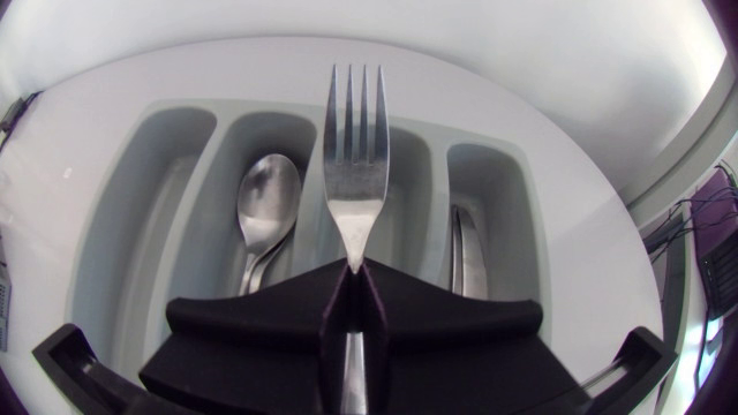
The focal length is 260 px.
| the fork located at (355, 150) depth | 4 inches |
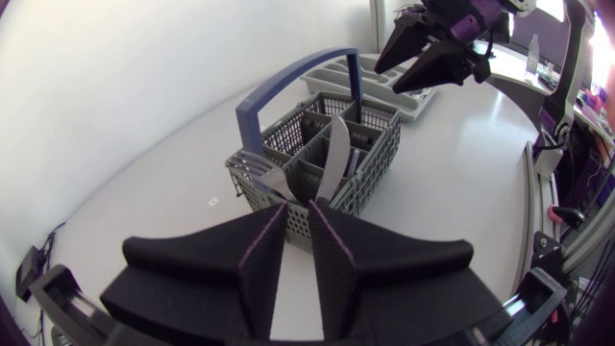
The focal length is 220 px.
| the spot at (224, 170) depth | 17 inches |
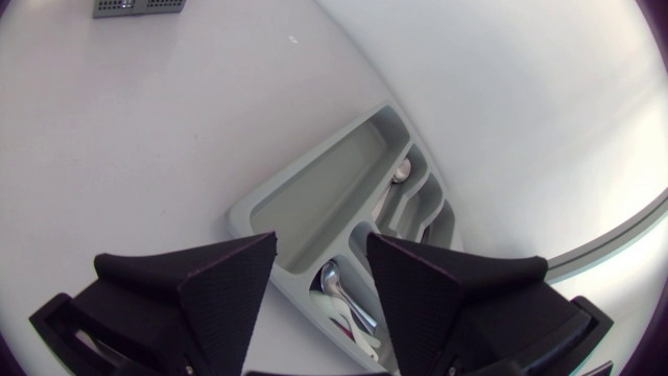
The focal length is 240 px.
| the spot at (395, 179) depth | 16 inches |
